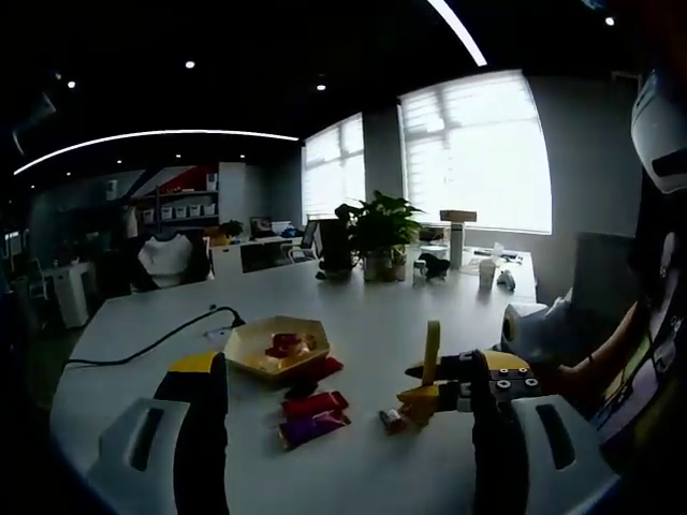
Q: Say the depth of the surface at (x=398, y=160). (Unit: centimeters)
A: approx. 254.6 centimeters
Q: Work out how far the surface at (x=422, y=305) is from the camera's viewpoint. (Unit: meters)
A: approx. 0.613 meters
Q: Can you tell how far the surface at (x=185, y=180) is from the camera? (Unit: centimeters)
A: approx. 374.8 centimeters
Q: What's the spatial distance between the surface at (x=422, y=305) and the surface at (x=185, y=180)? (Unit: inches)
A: approx. 205.9 inches
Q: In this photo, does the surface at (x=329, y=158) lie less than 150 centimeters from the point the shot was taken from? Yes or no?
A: no
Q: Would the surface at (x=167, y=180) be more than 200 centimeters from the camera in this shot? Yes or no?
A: yes
